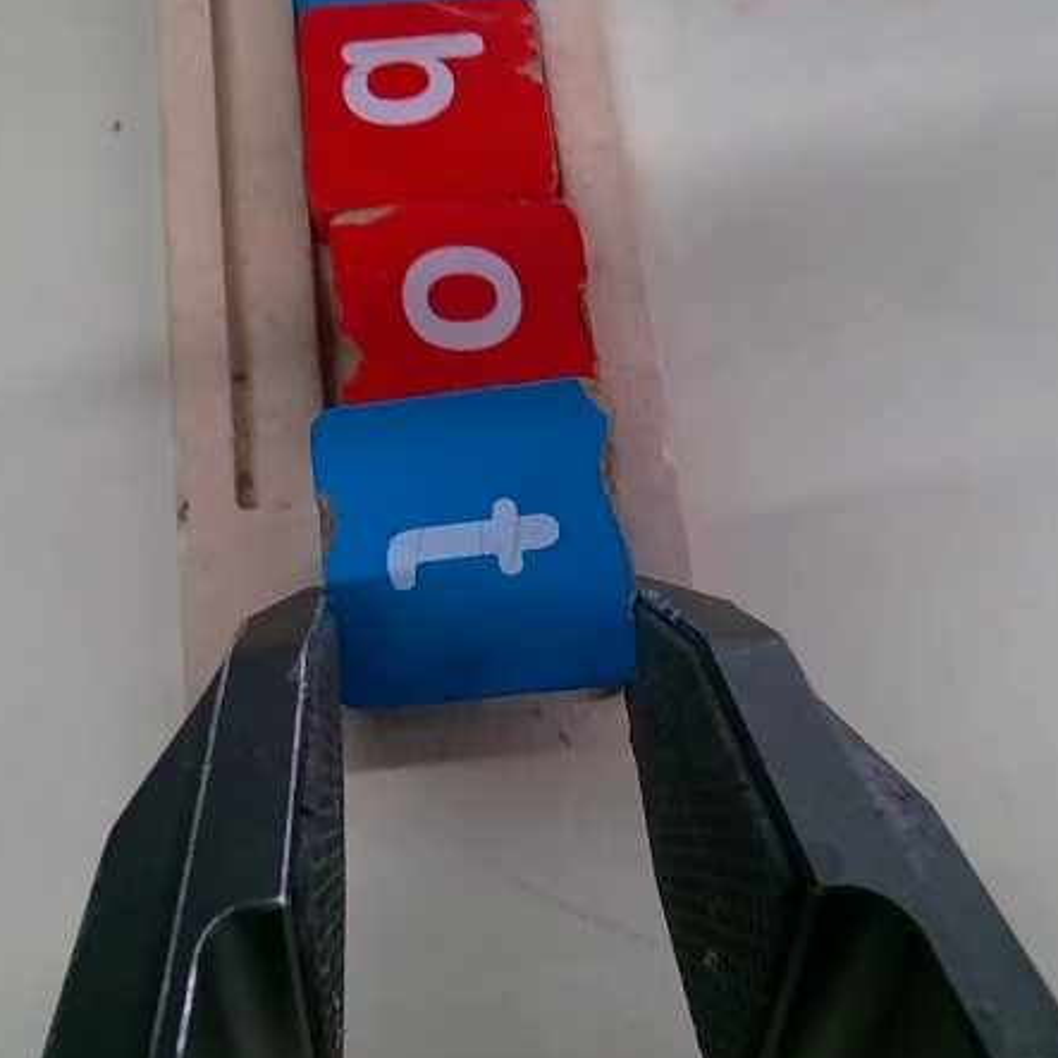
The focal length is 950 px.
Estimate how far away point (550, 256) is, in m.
0.115
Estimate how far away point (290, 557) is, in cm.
11.4
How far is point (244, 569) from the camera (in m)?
0.115
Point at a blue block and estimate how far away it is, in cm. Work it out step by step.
Position in the image: (478, 557)
Edge pixels: (458, 394), (491, 696)
Apparent size = √((491 - 458)² + (696 - 394)²) = 304 px
Real size ≈ 3.2 cm
Distance from the camera = focal length × real size / apparent size = 950 × 3.2 / 304 = 10.0 cm
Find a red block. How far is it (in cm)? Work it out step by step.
Position in the image: (457, 294)
Edge pixels: (339, 309), (583, 281)
Apparent size = √((583 - 339)² + (309 - 281)²) = 246 px
Real size ≈ 3.0 cm
Distance from the camera = focal length × real size / apparent size = 950 × 3.0 / 246 = 11.6 cm
